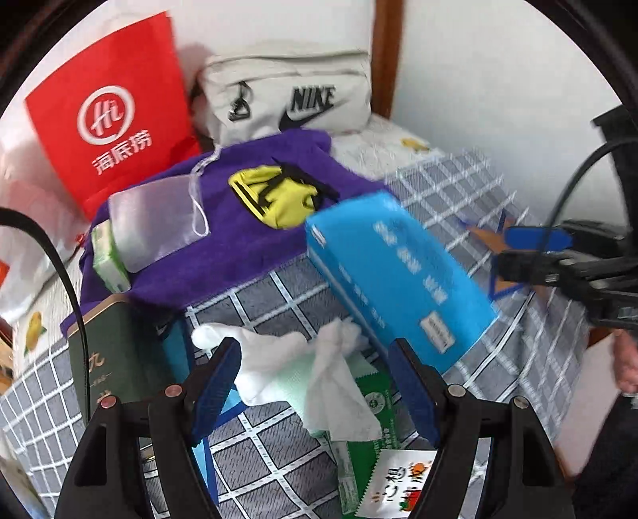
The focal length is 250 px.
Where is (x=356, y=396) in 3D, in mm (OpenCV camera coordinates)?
(25, 72, 136)

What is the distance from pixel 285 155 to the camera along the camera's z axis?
324 millimetres

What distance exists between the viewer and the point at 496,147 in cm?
38.2

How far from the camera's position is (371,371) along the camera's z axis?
0.167 meters

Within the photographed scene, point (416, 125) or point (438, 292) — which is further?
point (416, 125)

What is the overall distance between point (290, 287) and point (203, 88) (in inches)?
13.04

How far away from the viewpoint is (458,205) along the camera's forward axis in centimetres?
29.3

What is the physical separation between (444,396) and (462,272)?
0.127 m

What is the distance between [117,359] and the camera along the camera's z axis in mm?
119

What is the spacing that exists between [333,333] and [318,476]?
110 mm

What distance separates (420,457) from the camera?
0.439 ft

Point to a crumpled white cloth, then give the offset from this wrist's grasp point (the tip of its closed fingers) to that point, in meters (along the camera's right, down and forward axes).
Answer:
(303, 367), offset (-0.007, 0.027, 0.030)

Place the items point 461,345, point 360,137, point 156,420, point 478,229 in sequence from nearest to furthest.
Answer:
1. point 156,420
2. point 461,345
3. point 478,229
4. point 360,137

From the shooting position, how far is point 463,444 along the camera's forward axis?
0.152ft

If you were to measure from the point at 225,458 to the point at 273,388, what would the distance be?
0.245 ft

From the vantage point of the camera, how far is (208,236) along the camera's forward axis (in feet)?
0.815

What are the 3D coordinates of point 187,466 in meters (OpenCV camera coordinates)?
(-0.032, 0.048, 0.042)

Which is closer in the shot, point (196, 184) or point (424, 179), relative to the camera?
point (196, 184)

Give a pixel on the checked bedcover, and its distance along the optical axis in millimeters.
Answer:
[458,188], 305 millimeters
